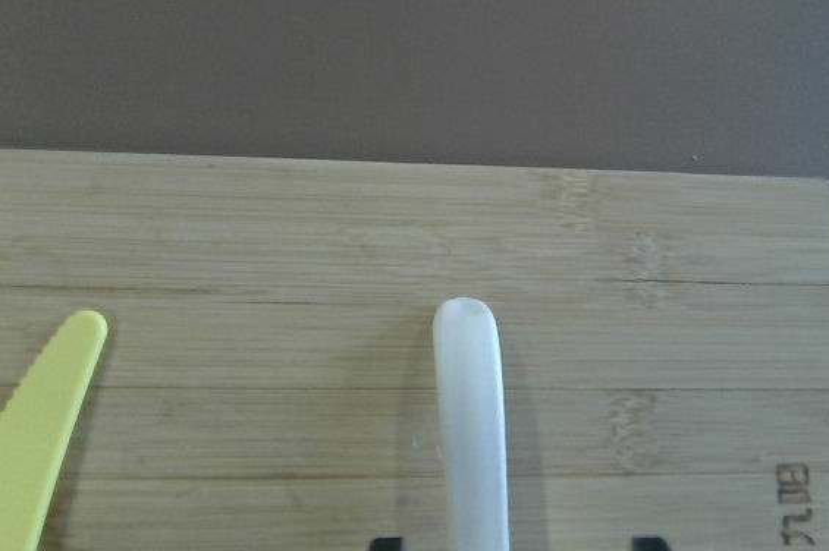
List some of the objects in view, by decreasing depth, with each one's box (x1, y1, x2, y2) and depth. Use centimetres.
- white plastic handle: [434, 297, 509, 551]; 17.6 cm
- yellow-green plastic knife: [0, 311, 107, 551]; 17.0 cm

